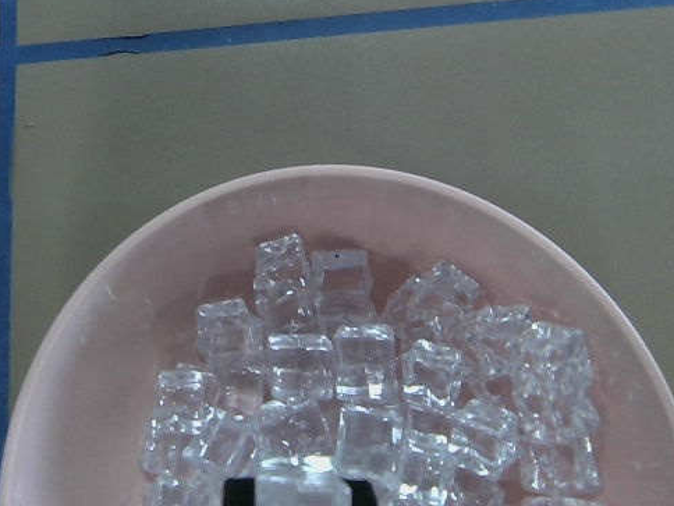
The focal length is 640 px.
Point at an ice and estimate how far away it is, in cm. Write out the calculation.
Position in the image: (300, 358)
Endpoints: (269, 367), (333, 367)
Span in pixels = 333 - 269 = 64 px
True span: about 2.5 cm
Depth = focal length * true span / span in pixels = 640 * 2.5 / 64 = 25.0 cm
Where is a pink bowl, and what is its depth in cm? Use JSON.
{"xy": [126, 325], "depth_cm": 23.3}
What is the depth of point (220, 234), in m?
0.23
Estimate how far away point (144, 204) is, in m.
0.31
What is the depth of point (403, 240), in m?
0.24
